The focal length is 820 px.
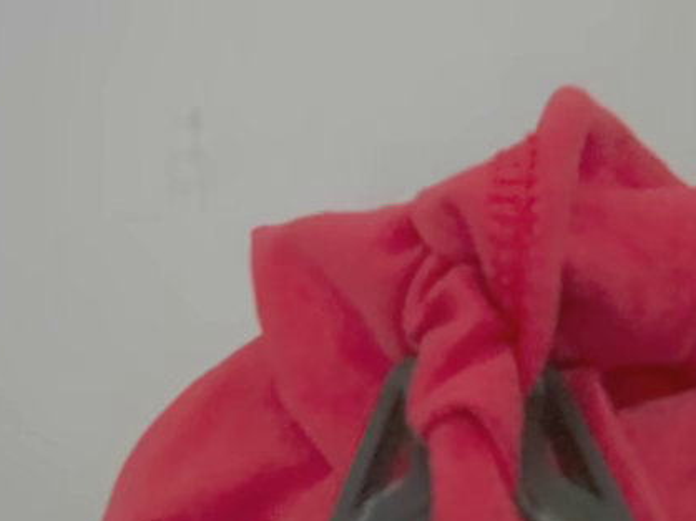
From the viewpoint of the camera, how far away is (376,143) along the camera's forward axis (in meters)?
0.43

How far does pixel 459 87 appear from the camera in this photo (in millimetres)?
415

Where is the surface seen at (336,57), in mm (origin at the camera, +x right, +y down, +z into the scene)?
(-5, -101, 409)

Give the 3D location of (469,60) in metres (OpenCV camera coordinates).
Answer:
(0.062, -0.102, 0.409)

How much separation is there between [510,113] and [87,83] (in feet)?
0.69

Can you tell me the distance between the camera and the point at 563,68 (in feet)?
1.35

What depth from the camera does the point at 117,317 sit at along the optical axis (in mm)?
473

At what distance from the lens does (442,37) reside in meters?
0.40

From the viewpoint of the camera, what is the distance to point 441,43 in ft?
1.33

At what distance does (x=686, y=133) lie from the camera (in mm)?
426

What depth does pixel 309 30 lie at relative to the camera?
404mm

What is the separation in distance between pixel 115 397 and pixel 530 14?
316 mm

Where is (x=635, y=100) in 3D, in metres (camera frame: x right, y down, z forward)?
(0.153, -0.086, 0.419)

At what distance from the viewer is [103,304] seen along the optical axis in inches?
18.48
